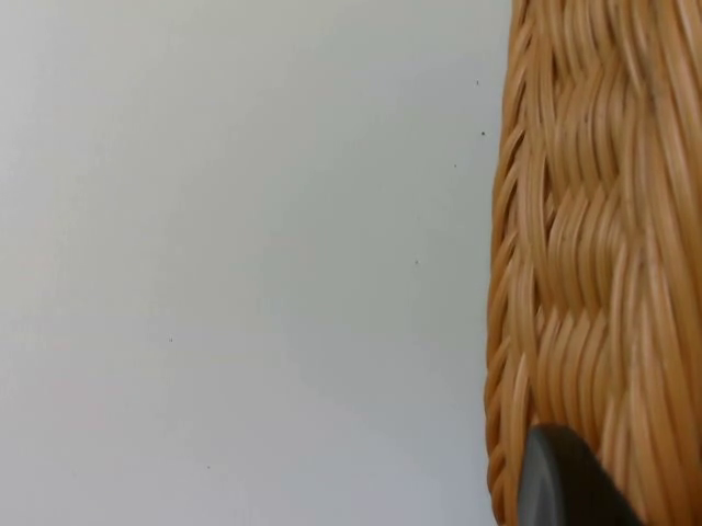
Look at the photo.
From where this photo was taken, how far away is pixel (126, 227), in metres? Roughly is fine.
Approximately 0.26 metres.
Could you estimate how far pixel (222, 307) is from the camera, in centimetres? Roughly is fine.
Close to 27 centimetres.
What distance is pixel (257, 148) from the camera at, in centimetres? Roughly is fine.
Approximately 28 centimetres.
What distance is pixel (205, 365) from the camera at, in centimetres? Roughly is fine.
Pixel (205, 365) sits about 27 centimetres away.
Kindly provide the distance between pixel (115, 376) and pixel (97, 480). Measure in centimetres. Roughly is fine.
Approximately 4 centimetres.
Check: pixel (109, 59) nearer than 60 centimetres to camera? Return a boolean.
true
